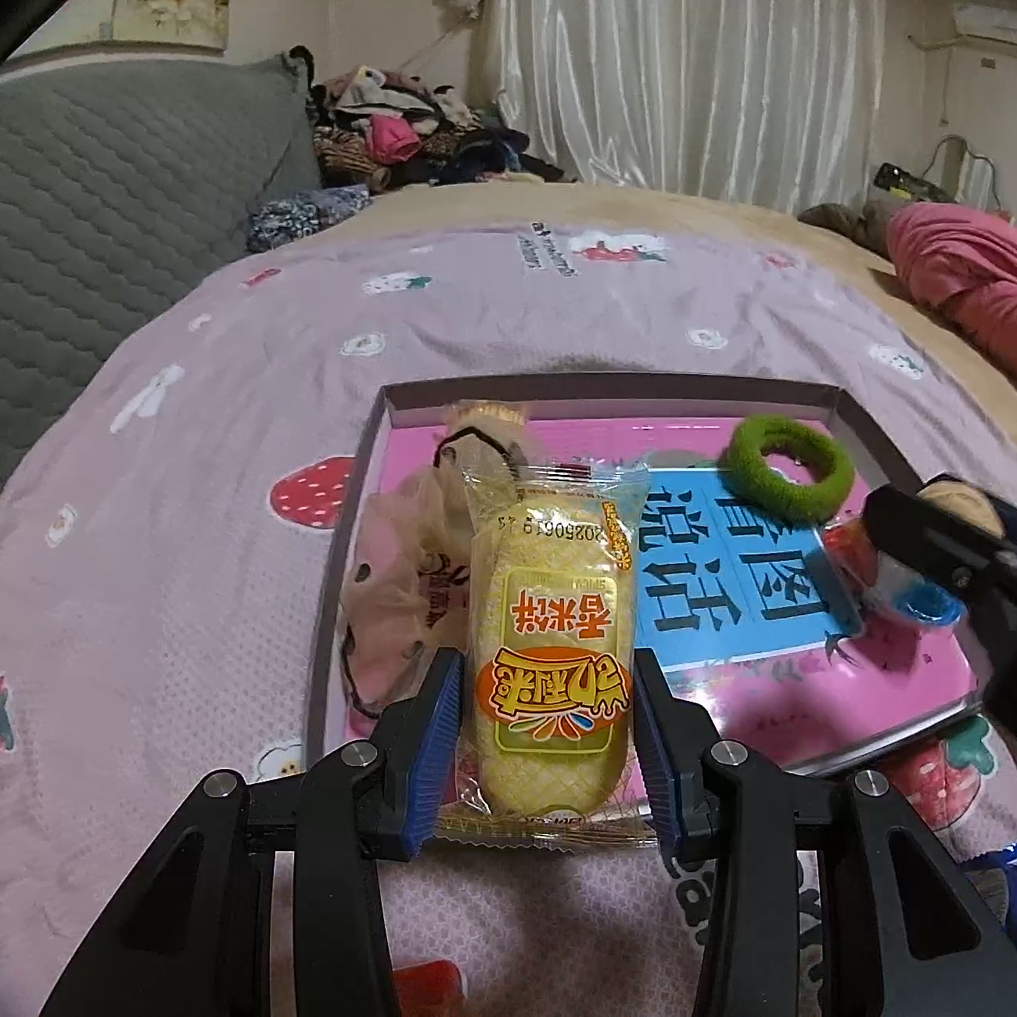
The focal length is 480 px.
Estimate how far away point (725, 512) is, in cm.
23.8
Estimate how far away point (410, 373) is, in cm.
30.8
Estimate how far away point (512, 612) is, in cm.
10.8
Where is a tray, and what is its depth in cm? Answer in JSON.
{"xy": [820, 711], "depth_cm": 16.5}
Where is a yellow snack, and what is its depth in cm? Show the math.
Pixel: (555, 569)
Edge pixels: (471, 643), (633, 643)
Apparent span = 633 − 471 = 162 px
Physical span ≈ 3.8 cm
Distance from the camera = focal length × physical span ÷ apparent span = 480 × 3.8 ÷ 162 = 11.3 cm
